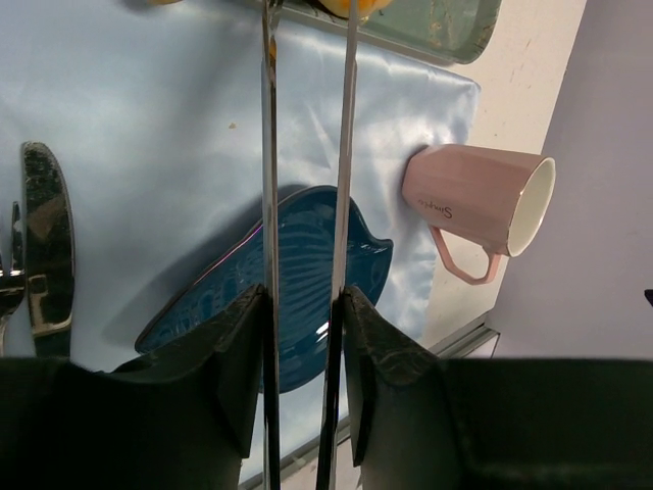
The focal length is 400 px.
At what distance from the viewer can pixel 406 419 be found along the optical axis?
0.051 meters

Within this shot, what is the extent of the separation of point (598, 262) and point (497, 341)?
0.237m

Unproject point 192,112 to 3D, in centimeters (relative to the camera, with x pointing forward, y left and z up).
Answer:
(21.3, 6.7, 7.3)

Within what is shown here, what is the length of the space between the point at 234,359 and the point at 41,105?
145 millimetres

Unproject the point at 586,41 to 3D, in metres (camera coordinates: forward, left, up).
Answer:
(0.587, -0.396, 0.308)

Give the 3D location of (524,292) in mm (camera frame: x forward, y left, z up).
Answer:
(733, -380, -80)

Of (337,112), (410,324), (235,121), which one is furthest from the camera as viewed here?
(410,324)

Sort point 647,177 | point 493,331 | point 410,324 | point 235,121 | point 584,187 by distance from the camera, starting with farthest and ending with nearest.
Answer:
point 493,331 > point 584,187 > point 647,177 > point 410,324 > point 235,121

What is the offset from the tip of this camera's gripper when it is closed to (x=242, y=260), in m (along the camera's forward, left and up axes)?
(0.090, 0.040, 0.010)

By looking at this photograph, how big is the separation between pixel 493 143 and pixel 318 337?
34.1 cm

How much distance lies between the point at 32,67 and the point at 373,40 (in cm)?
21.3

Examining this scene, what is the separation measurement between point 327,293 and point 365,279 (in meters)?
0.044

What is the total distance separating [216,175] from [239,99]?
45 millimetres

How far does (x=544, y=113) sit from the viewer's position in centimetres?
58.3

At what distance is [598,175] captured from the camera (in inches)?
24.38

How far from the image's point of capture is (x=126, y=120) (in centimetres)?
19.1

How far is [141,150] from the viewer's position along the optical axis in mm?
201

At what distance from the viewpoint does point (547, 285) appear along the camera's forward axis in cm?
70.5

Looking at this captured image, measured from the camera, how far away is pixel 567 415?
0.031 metres

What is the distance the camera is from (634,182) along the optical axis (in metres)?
0.595

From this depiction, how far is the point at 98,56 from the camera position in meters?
0.172

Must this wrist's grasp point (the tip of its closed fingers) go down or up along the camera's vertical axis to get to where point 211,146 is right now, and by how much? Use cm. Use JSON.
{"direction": "up", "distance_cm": 7.5}

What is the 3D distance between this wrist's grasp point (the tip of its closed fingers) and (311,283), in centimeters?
15.3

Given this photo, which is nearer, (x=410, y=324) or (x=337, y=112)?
(x=337, y=112)

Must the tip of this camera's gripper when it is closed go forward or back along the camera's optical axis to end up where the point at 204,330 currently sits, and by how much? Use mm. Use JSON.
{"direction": "back", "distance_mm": 51}

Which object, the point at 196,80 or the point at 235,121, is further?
the point at 235,121
